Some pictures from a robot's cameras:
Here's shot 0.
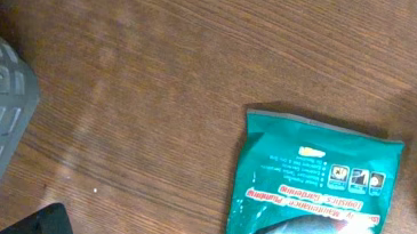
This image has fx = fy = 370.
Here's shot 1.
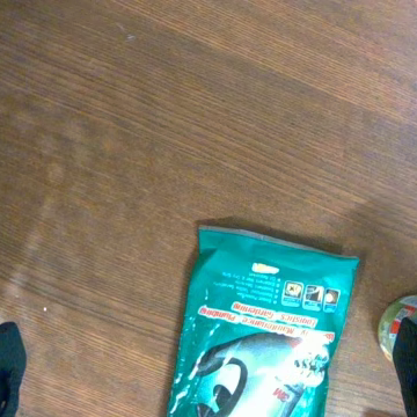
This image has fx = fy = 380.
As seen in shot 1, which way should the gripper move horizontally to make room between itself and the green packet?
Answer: Left
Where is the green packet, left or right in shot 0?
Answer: Right
